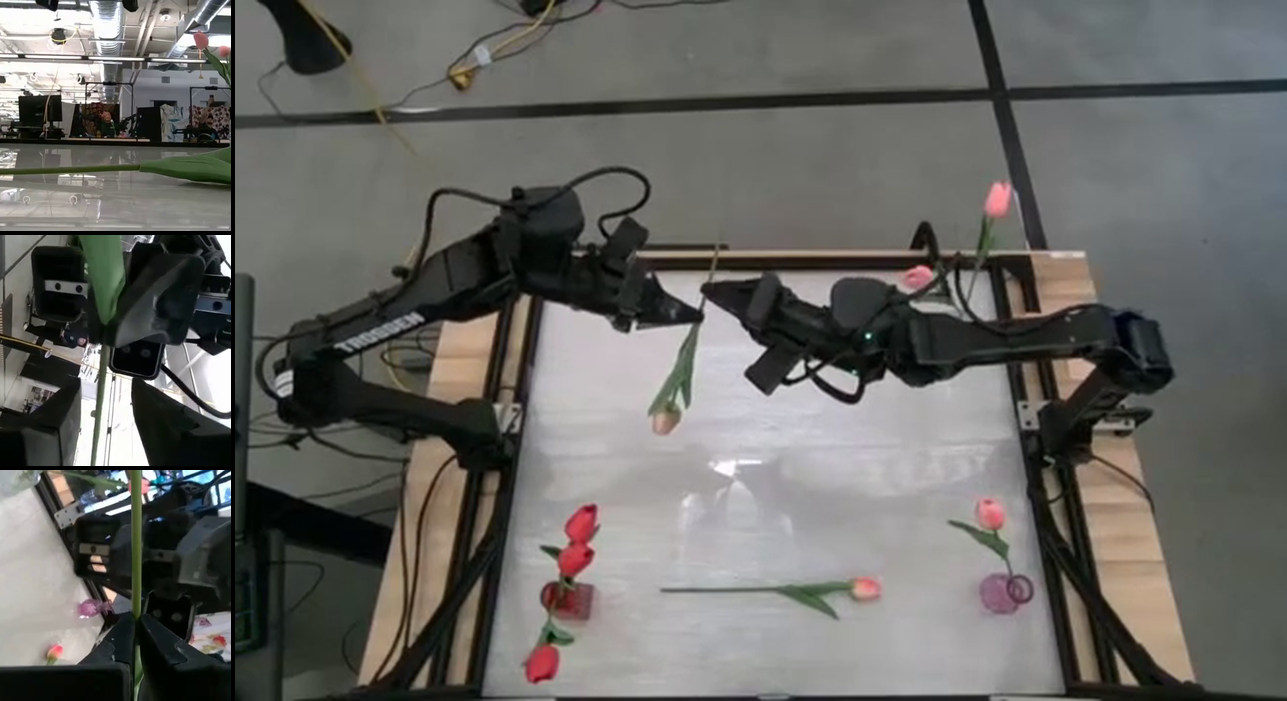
Aligning the claw with the green leaf at x=103, y=267 in the tool frame takes 0 cm left and 6 cm up.
In this image, the depth of the green leaf at x=103, y=267 is roughly 9 cm.
